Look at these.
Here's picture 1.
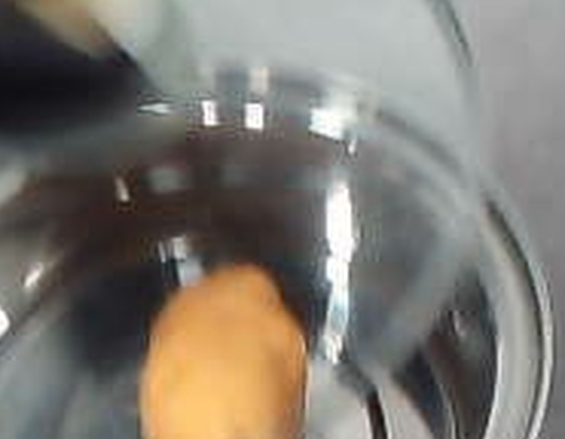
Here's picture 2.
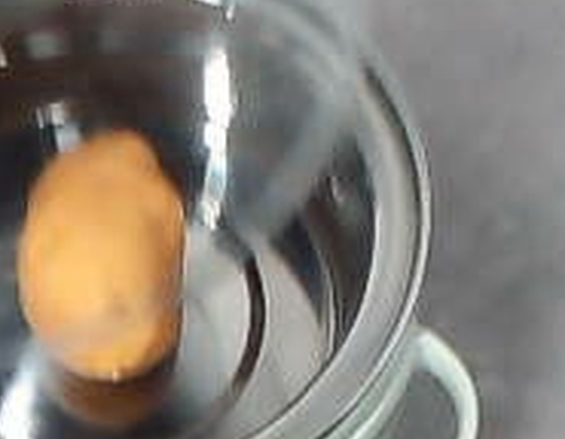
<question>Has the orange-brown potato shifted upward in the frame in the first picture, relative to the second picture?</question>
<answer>no</answer>
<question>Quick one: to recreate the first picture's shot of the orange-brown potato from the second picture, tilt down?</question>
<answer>no</answer>
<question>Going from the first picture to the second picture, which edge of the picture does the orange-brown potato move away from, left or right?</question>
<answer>right</answer>
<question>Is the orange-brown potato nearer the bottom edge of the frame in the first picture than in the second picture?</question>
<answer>yes</answer>
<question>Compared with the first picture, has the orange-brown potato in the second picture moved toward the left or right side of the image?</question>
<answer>left</answer>
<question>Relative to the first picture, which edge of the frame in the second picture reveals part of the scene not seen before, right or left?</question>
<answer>right</answer>
